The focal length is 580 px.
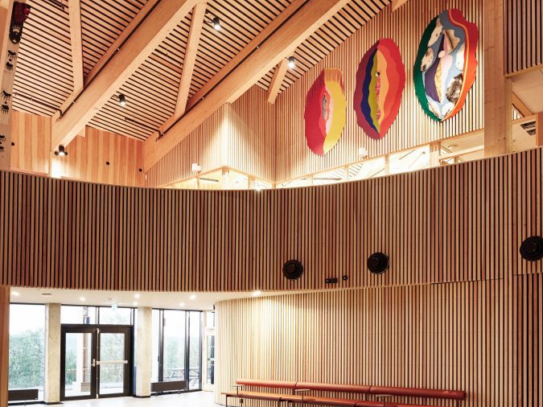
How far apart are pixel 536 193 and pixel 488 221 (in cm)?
87

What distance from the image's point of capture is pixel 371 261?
10519mm

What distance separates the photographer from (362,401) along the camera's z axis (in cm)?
1087

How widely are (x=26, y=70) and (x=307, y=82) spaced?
708cm

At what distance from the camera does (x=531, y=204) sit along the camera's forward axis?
8895mm

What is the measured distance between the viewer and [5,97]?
11.5 metres

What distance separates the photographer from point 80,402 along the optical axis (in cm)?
1565

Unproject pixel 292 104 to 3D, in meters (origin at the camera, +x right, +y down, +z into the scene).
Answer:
(0.59, -2.77, 16.27)

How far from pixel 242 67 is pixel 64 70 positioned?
4353mm

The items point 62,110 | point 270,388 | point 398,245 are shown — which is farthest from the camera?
point 62,110

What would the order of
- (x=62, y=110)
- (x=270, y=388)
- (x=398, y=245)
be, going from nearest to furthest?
1. (x=398, y=245)
2. (x=270, y=388)
3. (x=62, y=110)

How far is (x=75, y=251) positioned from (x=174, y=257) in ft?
6.01

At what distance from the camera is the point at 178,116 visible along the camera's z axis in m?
16.1

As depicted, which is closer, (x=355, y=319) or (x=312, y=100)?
(x=355, y=319)

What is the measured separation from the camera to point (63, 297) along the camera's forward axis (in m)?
14.1

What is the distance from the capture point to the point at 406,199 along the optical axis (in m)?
10.3

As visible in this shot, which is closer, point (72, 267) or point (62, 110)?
point (72, 267)

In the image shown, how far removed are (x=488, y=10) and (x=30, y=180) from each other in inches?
346

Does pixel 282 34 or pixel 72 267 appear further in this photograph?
pixel 282 34

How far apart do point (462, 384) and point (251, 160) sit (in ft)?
26.6

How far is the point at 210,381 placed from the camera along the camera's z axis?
18.9m

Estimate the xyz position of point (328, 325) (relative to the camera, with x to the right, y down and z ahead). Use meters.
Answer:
(1.19, 2.55, 12.13)

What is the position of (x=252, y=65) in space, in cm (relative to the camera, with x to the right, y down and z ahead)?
(-48, -344, 1462)
